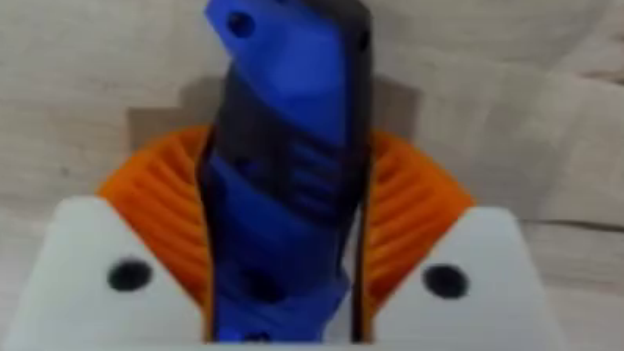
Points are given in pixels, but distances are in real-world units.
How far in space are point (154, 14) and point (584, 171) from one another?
0.519ft

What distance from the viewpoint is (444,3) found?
16.9 cm

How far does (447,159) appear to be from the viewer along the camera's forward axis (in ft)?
0.668

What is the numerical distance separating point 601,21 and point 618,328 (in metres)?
0.152

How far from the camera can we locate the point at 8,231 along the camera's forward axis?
20.6cm

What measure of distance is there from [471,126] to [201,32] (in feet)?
0.311

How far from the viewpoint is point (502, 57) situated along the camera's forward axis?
7.14 inches

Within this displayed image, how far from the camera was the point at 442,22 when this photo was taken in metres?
0.172

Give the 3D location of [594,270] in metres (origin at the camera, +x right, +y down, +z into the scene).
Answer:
(0.114, 0.038, 0.243)

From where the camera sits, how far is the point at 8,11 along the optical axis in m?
0.158

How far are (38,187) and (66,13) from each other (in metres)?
0.067

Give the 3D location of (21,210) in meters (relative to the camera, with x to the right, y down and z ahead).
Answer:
(-0.104, 0.013, 0.201)

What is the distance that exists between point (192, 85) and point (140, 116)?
0.068 ft

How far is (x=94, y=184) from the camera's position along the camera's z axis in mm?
199

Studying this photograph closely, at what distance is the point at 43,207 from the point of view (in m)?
0.201

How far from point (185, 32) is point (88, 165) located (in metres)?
0.061

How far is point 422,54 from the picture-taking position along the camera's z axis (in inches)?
7.02

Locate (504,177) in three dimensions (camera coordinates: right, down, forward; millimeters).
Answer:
(68, 1, 211)
